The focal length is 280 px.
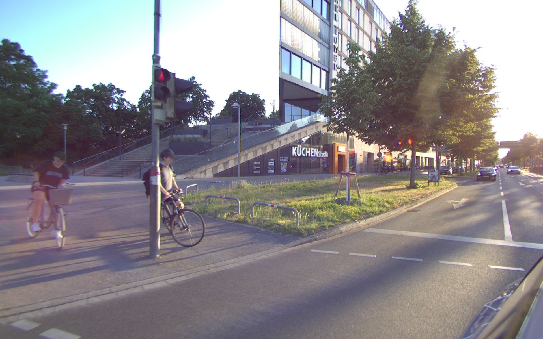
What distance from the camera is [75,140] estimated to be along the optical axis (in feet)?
134

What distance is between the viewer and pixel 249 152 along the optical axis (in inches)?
1032

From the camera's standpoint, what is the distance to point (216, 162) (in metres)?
23.5

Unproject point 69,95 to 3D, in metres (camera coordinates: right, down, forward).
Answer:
(-27.38, -9.42, 38.67)

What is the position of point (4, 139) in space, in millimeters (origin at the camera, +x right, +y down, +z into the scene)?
(-31966, -3080, 34147)

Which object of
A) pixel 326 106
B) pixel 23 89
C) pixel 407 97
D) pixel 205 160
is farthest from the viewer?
pixel 23 89

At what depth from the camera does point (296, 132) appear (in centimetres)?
3121

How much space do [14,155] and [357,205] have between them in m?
43.8

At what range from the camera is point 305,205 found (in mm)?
8827

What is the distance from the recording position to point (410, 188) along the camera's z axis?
54.4ft

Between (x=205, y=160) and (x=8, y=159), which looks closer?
(x=205, y=160)

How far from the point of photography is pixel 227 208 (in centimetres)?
862

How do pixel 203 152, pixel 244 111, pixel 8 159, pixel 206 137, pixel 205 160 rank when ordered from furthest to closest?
pixel 244 111, pixel 8 159, pixel 206 137, pixel 203 152, pixel 205 160

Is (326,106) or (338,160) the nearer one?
(326,106)

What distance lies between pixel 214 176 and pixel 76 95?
2884 cm

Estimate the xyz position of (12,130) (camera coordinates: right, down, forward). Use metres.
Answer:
(-29.39, -3.96, 32.30)

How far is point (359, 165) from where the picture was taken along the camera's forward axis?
4443 cm

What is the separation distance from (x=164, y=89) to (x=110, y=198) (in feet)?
25.7

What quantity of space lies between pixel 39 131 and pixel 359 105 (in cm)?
3826

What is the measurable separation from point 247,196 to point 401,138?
36.5 feet

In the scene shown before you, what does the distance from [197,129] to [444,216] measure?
28043 mm

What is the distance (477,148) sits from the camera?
151ft
